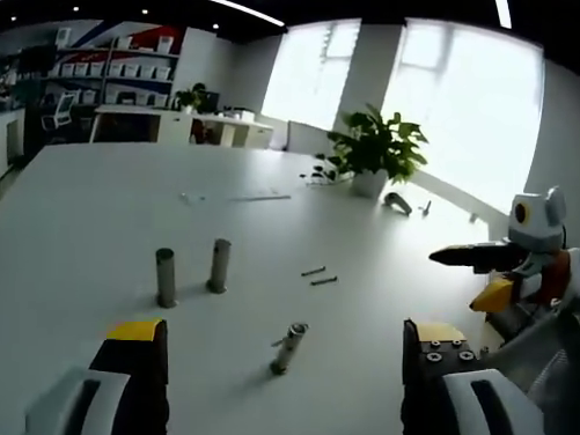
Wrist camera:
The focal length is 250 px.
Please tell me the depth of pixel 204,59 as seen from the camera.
About 4.3 m
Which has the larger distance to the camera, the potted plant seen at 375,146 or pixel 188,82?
Pixel 188,82
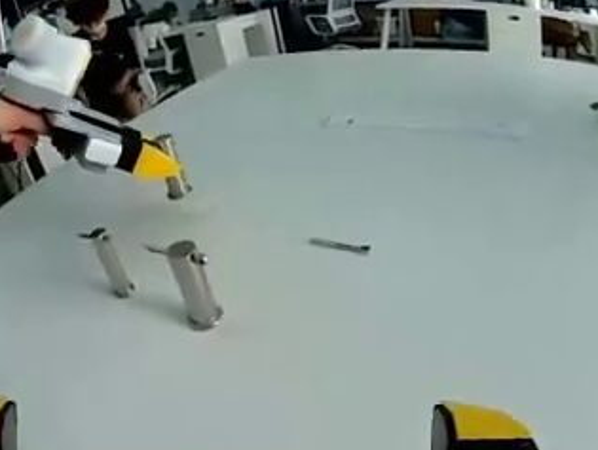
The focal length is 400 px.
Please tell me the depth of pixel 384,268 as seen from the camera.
About 0.3 m
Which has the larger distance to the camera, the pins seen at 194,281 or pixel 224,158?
Pixel 224,158
